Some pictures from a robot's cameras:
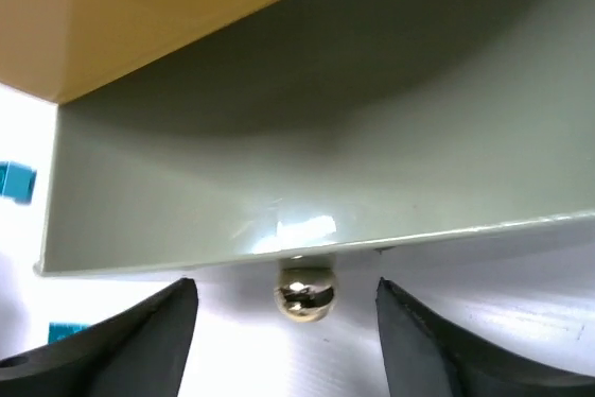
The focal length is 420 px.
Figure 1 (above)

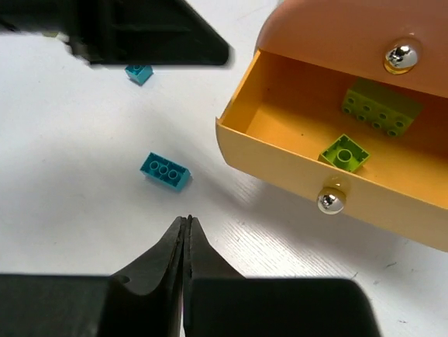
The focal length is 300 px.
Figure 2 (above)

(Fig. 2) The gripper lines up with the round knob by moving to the right.
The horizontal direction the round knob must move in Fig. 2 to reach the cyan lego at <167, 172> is left.
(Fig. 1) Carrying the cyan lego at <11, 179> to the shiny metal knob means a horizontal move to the right in the frame.
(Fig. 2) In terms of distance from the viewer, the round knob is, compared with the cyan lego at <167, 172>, closer.
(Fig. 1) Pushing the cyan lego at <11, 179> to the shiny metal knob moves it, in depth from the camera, closer
